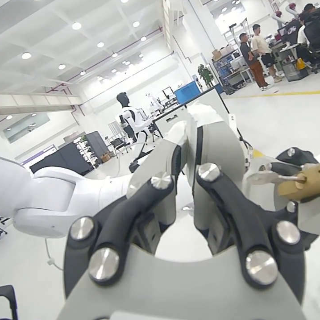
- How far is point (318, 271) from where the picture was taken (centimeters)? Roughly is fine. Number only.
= 32
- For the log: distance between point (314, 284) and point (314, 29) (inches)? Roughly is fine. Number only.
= 183
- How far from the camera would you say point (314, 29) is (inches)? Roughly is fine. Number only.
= 127
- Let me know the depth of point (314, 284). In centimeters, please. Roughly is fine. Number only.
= 31
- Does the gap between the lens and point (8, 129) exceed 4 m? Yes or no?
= yes
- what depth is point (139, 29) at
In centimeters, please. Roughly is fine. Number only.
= 555
